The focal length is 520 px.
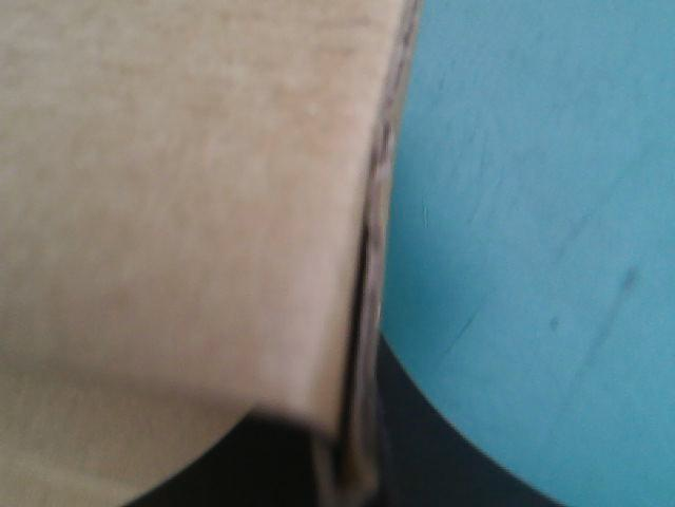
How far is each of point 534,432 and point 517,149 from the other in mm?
125

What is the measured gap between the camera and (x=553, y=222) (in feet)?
0.75

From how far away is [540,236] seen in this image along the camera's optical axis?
9.00 inches

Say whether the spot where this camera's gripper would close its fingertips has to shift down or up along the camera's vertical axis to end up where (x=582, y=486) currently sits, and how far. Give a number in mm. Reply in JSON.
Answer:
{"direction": "down", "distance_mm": 80}

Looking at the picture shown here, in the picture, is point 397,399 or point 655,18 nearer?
point 397,399

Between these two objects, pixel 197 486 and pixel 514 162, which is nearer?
pixel 197 486

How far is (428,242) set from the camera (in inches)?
9.25

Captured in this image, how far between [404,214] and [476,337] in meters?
0.06

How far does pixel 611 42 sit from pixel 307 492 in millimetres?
227

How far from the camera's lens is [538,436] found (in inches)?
9.12

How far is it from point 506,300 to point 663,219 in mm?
73

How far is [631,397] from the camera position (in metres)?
0.23

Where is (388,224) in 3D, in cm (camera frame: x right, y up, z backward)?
(2.4, 0.2, -23.7)

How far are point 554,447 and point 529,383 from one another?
2.9 cm

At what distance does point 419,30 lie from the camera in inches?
9.11

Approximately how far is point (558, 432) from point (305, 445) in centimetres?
19.5

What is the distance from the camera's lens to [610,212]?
0.23 m

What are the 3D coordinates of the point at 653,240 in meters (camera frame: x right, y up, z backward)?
(0.134, -0.005, -0.223)

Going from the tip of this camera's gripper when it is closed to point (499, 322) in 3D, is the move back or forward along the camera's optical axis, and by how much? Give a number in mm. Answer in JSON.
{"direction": "forward", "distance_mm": 110}

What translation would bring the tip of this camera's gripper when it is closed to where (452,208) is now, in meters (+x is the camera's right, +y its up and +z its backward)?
(0.051, 0.041, -0.111)

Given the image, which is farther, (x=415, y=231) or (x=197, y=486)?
(x=415, y=231)

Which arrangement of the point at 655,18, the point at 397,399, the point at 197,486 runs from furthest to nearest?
the point at 655,18 > the point at 397,399 > the point at 197,486

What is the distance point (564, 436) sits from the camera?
0.23m

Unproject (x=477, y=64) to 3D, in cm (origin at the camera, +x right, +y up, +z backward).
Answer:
(6.2, 7.2, -22.9)

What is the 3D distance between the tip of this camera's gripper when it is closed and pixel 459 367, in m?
0.13

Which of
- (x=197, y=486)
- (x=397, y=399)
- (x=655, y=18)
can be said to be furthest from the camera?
(x=655, y=18)

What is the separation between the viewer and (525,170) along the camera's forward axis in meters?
0.23
